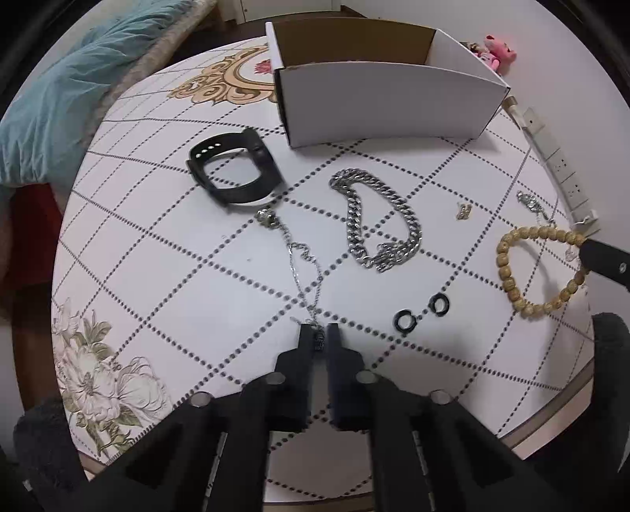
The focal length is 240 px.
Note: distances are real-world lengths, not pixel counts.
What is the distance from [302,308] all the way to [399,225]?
3.12 inches

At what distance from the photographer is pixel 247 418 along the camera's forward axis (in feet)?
0.198

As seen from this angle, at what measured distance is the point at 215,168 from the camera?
0.163 meters

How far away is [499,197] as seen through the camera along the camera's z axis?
0.153 m

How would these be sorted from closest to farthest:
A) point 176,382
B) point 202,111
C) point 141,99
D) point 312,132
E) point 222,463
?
point 222,463
point 176,382
point 312,132
point 202,111
point 141,99

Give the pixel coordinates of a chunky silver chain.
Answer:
(374,220)

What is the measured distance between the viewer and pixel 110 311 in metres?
0.134

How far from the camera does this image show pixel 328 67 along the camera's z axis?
99mm

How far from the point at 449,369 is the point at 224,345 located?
5.33 inches

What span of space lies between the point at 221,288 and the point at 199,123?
0.166 metres

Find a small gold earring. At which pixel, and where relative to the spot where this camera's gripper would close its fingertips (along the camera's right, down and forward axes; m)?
[463,211], offset (0.105, -0.075, 0.016)

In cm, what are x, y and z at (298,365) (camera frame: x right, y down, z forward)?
(-0.7, 3.8, 9.0)

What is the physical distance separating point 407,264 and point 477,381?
92 mm

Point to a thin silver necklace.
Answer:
(302, 271)

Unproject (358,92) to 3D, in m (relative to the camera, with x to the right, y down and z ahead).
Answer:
(0.026, -0.109, 0.120)

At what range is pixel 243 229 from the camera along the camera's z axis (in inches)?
5.83

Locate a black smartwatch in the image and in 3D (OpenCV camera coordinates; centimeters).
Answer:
(236, 173), at (-5.9, -6.9, 16.1)

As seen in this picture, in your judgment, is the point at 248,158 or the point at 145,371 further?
the point at 248,158

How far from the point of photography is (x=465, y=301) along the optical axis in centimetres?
13.2

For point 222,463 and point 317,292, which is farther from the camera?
point 317,292

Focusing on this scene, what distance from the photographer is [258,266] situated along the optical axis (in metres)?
0.141

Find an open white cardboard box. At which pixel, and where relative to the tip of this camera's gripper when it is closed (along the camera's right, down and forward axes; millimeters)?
(386, 99), offset (47, -147, -3)
